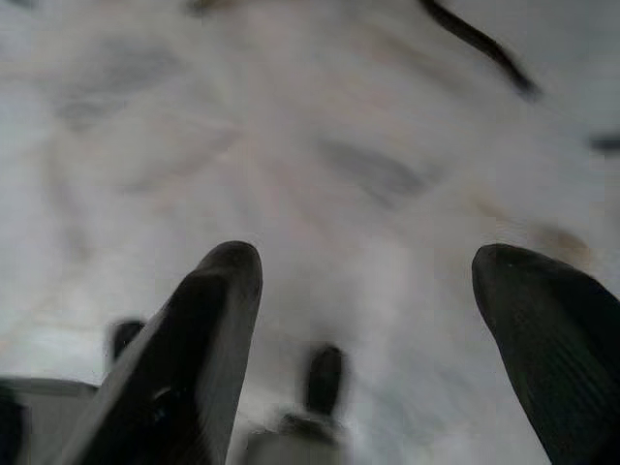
Question: Farther one, pixel <552, 112> or pixel <497, 292>?
Answer: Pixel <552, 112> is the farther one.

Question: Find the depth of pixel <485, 150>. (Unit: mm)
Answer: About 726 millimeters.

Question: Who is nearer to the camera, pixel <5, 138> or pixel <360, 368>?
Answer: The nearer one is pixel <360, 368>.

Question: At what distance from the camera does pixel <136, 77> appear? (Unit: mm)
Answer: Pixel <136, 77> sits about 780 millimeters away.

Question: camera to pixel <335, 68> distance pls
(Unit: mm)
Answer: Depth: 755 millimeters.

Question: Please estimate how far pixel <485, 150> lies from pixel <335, 68>. (Unit: mm)
Answer: It comes to 325 millimeters.

Question: Give the 3D distance separating pixel <360, 368> and pixel <552, 112>. (Unit: mm)
Answer: About 597 millimeters, straight-line.

Question: Judging from the image, how far is pixel <136, 77> from pixel <5, 138>? (Unit: mm)
Answer: roughly 299 millimeters

